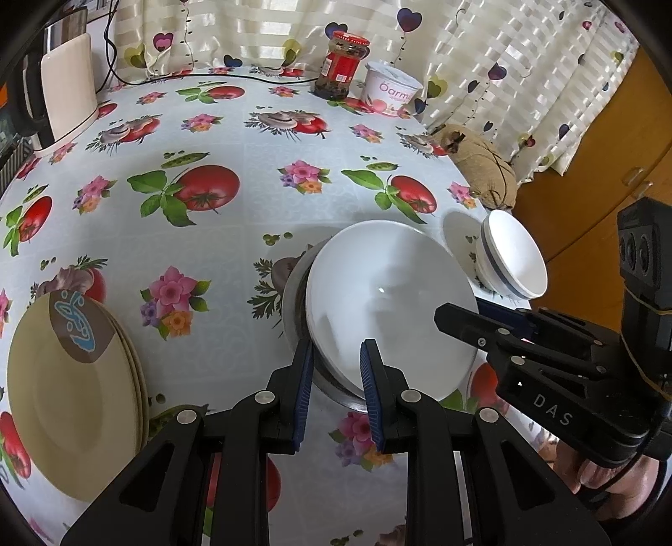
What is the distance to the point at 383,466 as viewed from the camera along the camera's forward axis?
15.5cm

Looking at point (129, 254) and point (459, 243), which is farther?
point (459, 243)

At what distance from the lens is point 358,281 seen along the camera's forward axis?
0.543 feet

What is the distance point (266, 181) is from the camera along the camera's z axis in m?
0.24

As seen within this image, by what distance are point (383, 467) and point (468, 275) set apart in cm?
22.0

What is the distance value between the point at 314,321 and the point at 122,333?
5.29 inches

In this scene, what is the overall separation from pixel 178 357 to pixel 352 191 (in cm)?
23.3

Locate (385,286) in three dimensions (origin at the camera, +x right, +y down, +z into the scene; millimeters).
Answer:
(36, 3, 178)

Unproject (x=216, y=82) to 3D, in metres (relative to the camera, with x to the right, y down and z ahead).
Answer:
(-0.215, -0.366, 0.332)

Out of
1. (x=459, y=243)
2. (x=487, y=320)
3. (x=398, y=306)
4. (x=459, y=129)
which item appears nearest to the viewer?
(x=487, y=320)

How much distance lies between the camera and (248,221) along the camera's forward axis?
215mm

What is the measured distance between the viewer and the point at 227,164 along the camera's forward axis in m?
0.24

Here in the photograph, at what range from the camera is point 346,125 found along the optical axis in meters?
0.35

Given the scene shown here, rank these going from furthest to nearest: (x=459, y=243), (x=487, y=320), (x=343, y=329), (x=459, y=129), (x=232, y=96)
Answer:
(x=459, y=129) → (x=232, y=96) → (x=459, y=243) → (x=343, y=329) → (x=487, y=320)

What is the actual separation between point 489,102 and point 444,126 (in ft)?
0.68

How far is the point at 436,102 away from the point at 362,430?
72.5 centimetres

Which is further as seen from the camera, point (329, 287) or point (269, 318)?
point (269, 318)

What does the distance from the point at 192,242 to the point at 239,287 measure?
5.9 cm

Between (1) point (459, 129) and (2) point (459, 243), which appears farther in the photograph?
(1) point (459, 129)

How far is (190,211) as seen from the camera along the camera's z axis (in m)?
0.20

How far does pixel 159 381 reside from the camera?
0.14 m

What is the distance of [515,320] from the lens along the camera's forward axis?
13.6 centimetres

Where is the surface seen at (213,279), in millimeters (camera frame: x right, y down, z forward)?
(-92, -2, 182)
